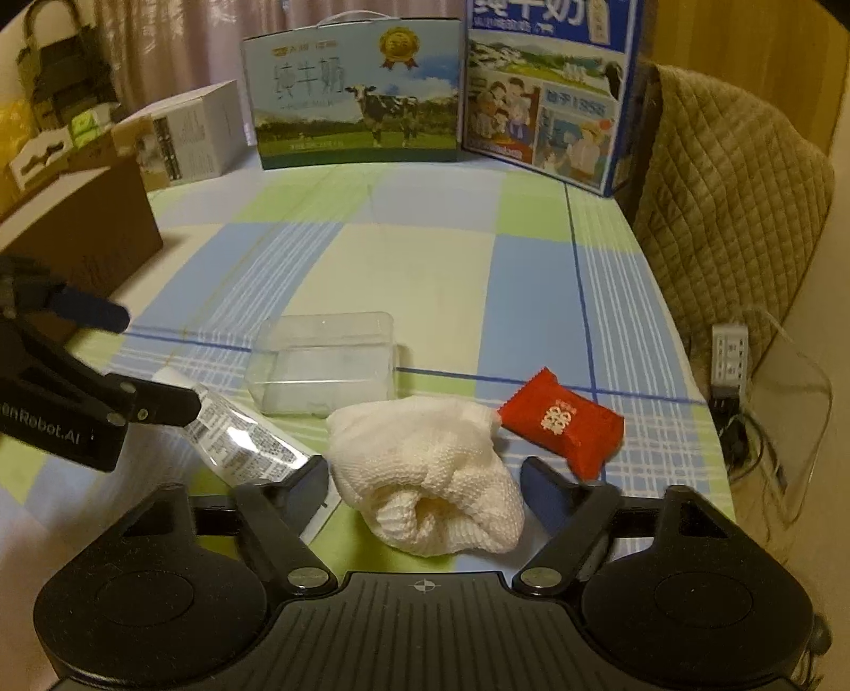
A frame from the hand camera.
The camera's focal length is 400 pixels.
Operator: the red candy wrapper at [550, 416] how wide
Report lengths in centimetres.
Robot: Edge to edge, the red candy wrapper at [550, 416] spans 3.3 cm.
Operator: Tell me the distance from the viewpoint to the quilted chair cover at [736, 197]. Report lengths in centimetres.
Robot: In this image, the depth of the quilted chair cover at [736, 197] is roughly 43.3 cm.
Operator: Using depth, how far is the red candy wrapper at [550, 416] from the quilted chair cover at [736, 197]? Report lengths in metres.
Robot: A straight line from the red candy wrapper at [550, 416] to the quilted chair cover at [736, 197] would be 0.561 m long.
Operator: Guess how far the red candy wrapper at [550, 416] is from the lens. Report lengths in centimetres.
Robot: The distance from the camera to the red candy wrapper at [550, 416] is 19.8 cm.
